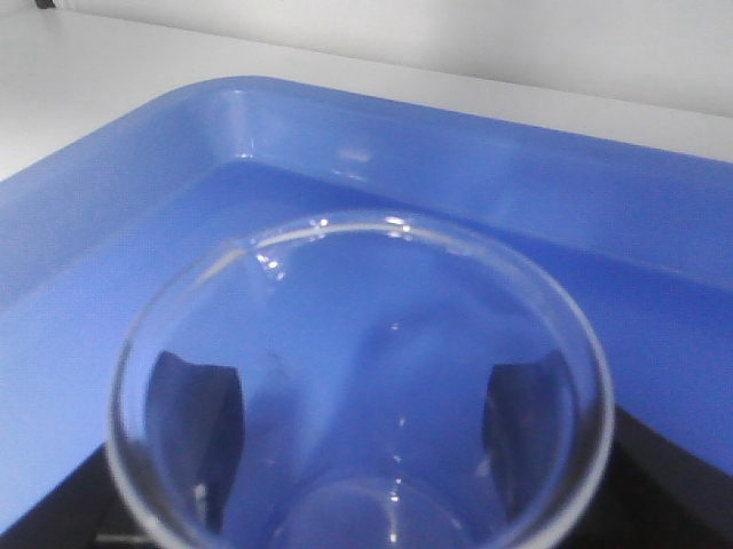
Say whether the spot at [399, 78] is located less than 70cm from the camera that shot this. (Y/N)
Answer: Y
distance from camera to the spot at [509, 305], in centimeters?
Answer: Its depth is about 15.0cm.
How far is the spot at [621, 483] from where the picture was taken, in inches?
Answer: The spot at [621, 483] sits about 2.9in away.
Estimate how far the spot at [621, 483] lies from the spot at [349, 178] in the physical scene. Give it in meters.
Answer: It's about 0.175m.
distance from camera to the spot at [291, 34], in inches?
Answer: Close to 14.6in.
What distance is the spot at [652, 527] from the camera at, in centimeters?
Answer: Maybe 6.6cm.
